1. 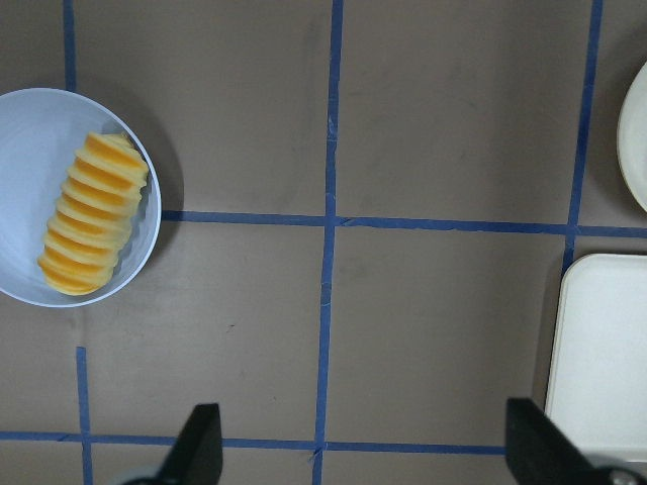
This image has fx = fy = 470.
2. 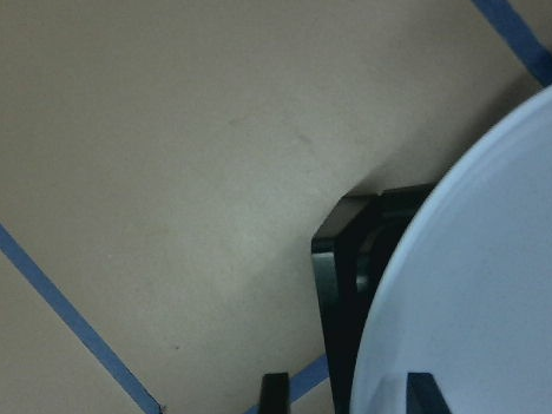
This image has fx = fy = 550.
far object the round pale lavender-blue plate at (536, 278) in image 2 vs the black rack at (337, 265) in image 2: The round pale lavender-blue plate.
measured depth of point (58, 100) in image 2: 253 mm.
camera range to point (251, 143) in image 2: 236 mm.
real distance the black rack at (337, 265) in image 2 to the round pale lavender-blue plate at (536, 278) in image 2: 82 mm.
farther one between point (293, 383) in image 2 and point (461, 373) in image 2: Point (293, 383) in image 2.
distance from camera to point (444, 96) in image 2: 215 mm.
